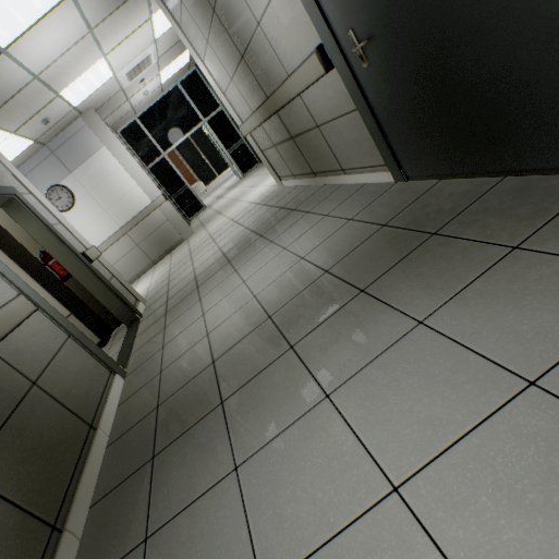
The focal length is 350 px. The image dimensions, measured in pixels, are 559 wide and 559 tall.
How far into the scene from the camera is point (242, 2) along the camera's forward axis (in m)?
3.22

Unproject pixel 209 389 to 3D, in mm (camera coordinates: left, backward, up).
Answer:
(435, -2089, -689)

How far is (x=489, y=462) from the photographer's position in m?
0.92

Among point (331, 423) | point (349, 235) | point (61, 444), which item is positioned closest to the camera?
point (331, 423)

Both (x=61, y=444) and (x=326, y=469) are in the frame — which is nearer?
(x=326, y=469)

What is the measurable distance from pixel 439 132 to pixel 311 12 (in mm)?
1191

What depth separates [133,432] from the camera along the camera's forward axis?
2.24 meters

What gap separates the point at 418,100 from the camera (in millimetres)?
2202

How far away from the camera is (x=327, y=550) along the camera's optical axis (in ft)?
3.14

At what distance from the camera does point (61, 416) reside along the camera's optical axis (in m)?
2.17

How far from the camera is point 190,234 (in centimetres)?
849

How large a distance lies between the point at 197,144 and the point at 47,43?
65.4 ft

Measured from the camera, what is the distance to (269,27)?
3110mm

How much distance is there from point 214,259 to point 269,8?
282 cm

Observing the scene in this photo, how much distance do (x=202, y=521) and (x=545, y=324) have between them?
142cm

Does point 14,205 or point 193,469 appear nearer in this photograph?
point 193,469

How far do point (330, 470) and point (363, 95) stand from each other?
8.05 feet

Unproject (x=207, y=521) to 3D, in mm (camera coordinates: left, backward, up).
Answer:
(284, -1283, -955)

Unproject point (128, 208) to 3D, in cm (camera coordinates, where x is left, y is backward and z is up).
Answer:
(351, -800, 160)

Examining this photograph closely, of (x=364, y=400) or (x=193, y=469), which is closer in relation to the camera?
(x=364, y=400)

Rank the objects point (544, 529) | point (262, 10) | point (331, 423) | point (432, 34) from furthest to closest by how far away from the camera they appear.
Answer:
point (262, 10), point (432, 34), point (331, 423), point (544, 529)

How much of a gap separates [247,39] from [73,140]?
5605mm

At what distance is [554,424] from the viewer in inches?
36.0
